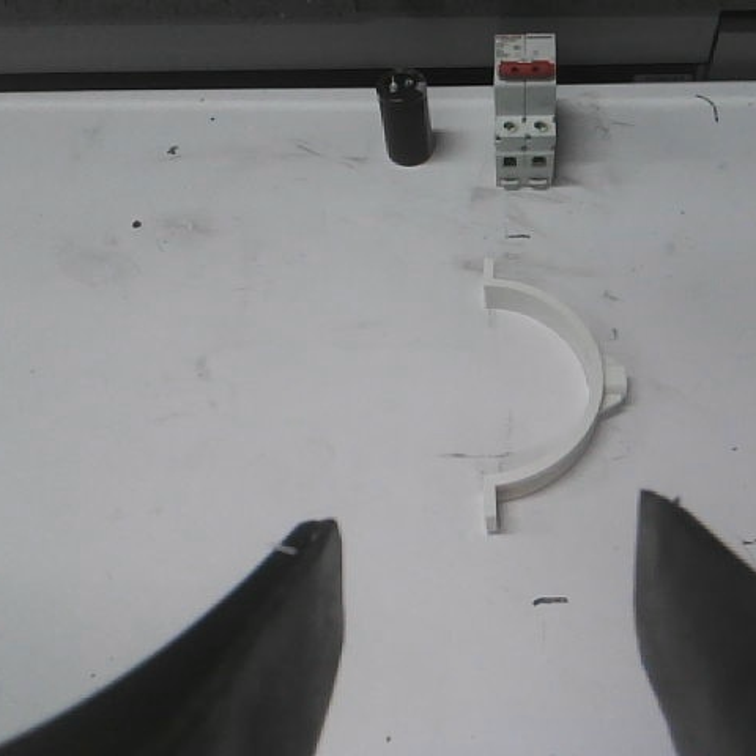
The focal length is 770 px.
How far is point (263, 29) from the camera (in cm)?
51.5
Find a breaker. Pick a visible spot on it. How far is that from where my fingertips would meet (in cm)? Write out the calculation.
Where the fingertips would meet: at (498, 572), depth: about 11.7 cm
Breaker: at (523, 55), depth: about 44.2 cm
Ahead = object depth - fingertip depth = 44.2 - 11.7 = 32.5 cm
Right of the fingertips: about 2.3 cm
Down from the fingertips: about -20.4 cm
Total distance = sqrt(ahead^2 + right^2 + down^2) = sqrt(32.5^2 + 2.3^2 + (-20.4)^2) = 38.4 cm
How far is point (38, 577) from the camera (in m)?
0.363
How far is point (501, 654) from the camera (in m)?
0.337
